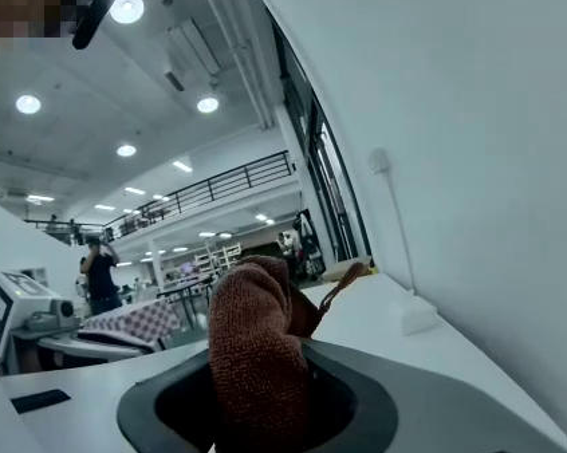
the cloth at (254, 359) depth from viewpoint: 0.06 m.
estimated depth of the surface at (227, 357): 0.06 m.
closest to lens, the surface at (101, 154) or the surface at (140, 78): The surface at (140, 78).
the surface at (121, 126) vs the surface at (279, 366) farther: The surface at (121, 126).
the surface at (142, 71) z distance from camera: 3.13 m.
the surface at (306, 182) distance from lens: 4.76 m.
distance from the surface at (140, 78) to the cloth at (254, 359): 5.50 m.
